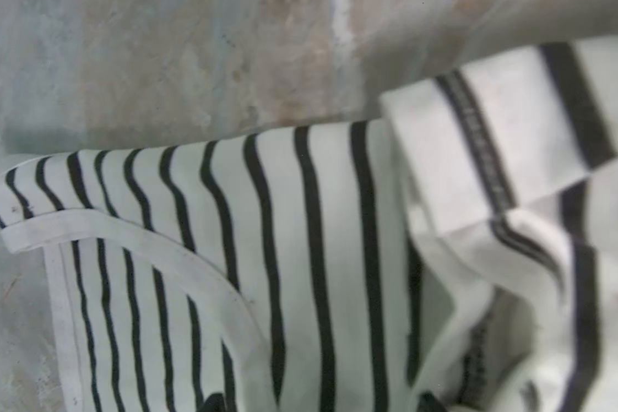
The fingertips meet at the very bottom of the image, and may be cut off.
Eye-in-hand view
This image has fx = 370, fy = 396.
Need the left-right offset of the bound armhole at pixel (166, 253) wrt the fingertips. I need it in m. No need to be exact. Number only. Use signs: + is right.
-0.06

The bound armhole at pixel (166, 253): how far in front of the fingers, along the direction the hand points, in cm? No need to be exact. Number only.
6

